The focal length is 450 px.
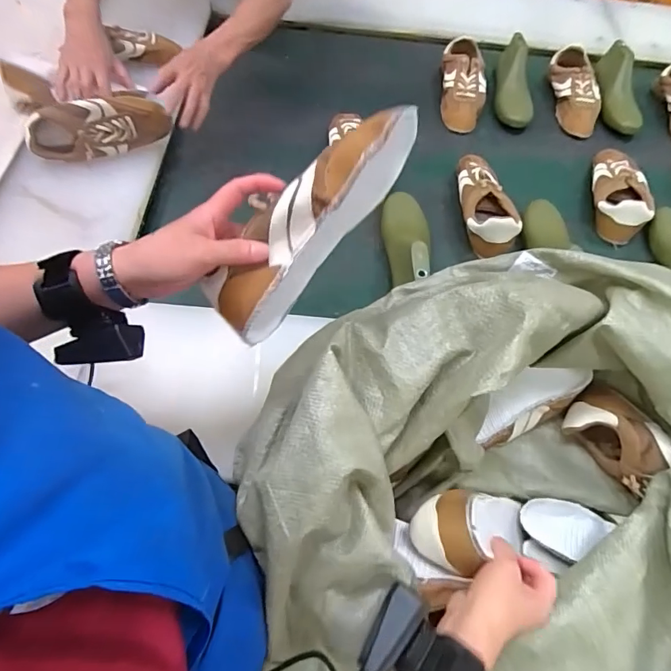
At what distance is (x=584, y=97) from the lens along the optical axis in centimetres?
100.3

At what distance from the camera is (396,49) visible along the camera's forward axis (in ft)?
3.614

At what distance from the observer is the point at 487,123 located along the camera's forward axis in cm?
99.6

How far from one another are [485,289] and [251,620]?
1.250 ft

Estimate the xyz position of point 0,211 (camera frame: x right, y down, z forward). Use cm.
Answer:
(-55.1, -20.4, 74.3)

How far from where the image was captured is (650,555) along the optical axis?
17.68 inches

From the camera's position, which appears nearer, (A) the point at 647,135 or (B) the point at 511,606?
(B) the point at 511,606

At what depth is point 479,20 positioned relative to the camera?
111.5 cm

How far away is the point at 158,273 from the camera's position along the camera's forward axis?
34.8 centimetres

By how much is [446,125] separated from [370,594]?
0.929 meters

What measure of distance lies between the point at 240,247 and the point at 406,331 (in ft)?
0.596

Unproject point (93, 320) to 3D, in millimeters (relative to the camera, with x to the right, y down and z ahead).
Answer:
(-202, -13, 376)

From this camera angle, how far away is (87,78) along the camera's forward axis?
796 mm

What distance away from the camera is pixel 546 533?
54.2cm

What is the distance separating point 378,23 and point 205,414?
104.2 centimetres

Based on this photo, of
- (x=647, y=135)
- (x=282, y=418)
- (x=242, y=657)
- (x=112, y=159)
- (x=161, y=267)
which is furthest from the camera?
(x=647, y=135)

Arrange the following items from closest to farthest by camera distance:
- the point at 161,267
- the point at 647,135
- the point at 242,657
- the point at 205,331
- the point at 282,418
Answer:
the point at 161,267
the point at 242,657
the point at 282,418
the point at 205,331
the point at 647,135

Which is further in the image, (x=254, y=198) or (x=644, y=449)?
(x=644, y=449)

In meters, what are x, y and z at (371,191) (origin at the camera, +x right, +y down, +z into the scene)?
(0.032, -0.127, 0.396)

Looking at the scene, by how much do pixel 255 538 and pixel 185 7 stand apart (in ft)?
4.058

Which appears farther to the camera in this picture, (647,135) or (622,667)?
(647,135)

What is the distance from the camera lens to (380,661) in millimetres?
350

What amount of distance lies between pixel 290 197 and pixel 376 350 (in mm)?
165
